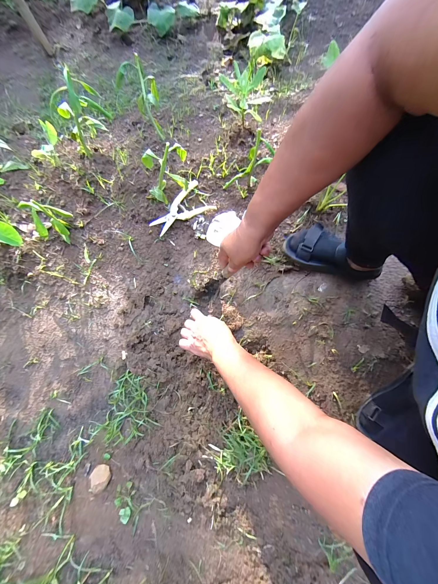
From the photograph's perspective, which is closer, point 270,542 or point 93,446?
point 270,542

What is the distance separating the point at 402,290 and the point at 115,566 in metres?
0.88

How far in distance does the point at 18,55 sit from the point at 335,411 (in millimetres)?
1950

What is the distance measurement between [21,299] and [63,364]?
0.21 meters

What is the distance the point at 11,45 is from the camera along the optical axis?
3.738 feet

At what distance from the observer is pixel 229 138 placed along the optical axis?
0.71 metres

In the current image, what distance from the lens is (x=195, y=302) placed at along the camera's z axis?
62.5 centimetres

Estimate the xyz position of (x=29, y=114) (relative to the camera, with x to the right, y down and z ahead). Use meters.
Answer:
(-0.782, -0.734, 0.980)

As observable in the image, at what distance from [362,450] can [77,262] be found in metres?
0.72

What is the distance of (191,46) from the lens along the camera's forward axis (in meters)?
1.12

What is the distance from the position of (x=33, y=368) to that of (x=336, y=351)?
2.484 feet

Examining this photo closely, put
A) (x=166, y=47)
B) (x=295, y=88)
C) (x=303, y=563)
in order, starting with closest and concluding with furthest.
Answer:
1. (x=303, y=563)
2. (x=295, y=88)
3. (x=166, y=47)

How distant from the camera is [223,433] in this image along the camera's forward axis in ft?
1.71

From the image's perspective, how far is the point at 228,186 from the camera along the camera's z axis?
0.67 metres

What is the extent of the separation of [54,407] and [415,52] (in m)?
0.80

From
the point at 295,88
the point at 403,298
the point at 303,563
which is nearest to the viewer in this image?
the point at 303,563

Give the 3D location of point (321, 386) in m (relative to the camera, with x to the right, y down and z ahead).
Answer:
(0.245, 0.228, 0.571)

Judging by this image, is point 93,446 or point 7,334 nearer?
point 93,446

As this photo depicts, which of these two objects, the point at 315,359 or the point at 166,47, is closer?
the point at 315,359

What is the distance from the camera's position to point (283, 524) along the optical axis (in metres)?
0.48

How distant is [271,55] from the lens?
3.023ft

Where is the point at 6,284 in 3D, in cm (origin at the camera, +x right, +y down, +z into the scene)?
(-57.1, -2.0, 63.7)

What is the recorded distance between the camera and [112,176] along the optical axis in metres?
0.68
